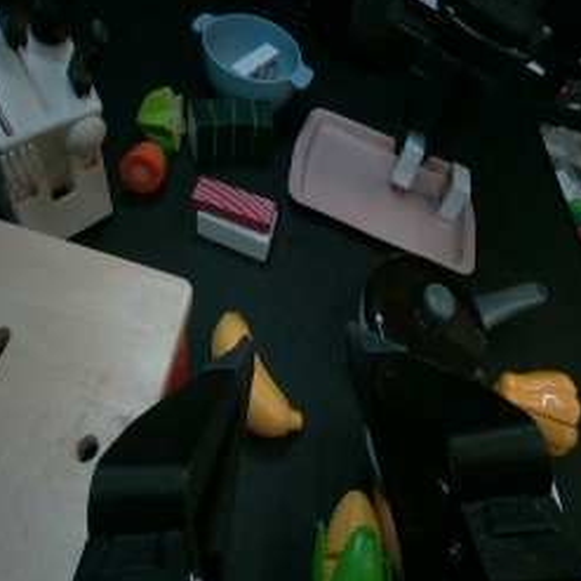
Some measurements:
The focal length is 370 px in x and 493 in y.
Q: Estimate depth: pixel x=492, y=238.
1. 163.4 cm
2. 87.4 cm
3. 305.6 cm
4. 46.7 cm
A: 4
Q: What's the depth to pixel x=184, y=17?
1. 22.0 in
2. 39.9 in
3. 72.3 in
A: 1
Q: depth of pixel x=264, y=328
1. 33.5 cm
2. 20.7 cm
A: 1
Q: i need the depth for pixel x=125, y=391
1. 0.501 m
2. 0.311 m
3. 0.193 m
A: 3
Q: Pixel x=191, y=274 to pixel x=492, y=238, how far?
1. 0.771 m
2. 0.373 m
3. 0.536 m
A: 2
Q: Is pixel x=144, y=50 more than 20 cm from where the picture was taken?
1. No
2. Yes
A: 2
